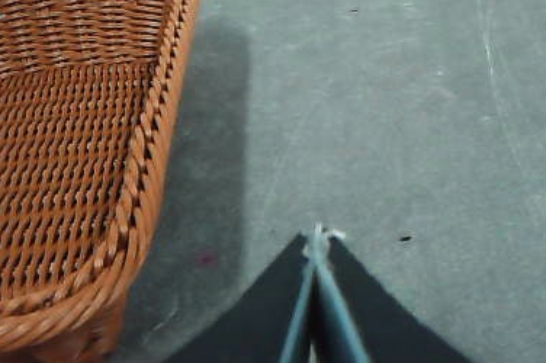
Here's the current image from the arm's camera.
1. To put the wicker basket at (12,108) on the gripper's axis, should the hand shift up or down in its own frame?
down
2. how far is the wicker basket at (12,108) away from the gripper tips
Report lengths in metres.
0.319
